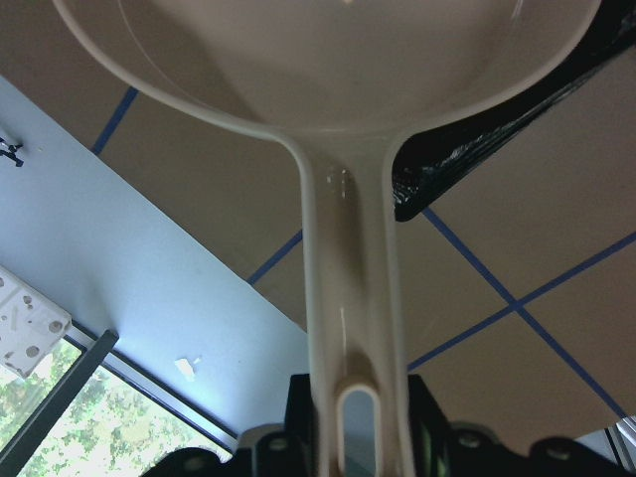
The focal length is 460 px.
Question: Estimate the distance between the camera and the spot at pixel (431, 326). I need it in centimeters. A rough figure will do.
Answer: 58 cm

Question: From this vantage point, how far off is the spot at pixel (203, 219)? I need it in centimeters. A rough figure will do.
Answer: 55 cm

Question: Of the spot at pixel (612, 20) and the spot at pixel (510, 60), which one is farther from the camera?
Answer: the spot at pixel (612, 20)

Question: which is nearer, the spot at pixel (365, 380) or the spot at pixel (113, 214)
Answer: the spot at pixel (365, 380)

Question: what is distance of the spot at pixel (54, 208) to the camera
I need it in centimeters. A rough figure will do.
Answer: 154 cm

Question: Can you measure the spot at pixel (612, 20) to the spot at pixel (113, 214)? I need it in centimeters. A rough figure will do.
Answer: 150 cm

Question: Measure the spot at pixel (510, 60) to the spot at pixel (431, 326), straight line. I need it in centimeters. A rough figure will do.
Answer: 43 cm

